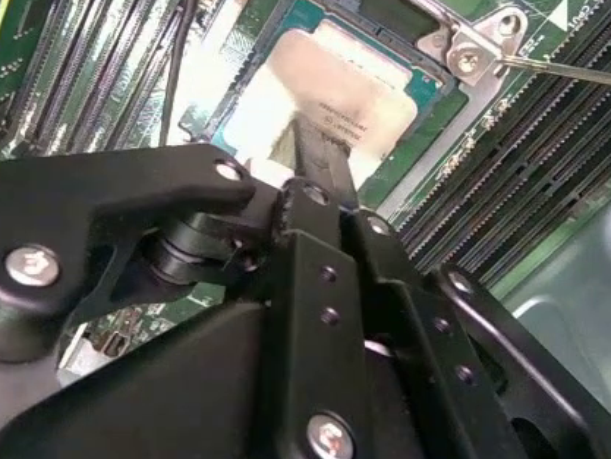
**Question:** which is deeper the point at column 235, row 47 or the point at column 324, row 420
**Answer:** The point at column 235, row 47.

**Question:** What's the z-distance of the point at column 504, row 289 from the camera? No need to be exact. Don't use digits.
**Answer:** Twenty centimetres.

**Question:** Along the optical axis, what's the offset from the point at column 287, row 345 to the point at column 550, row 428? No need to be exact. Don't use digits.
**Answer:** Three centimetres.

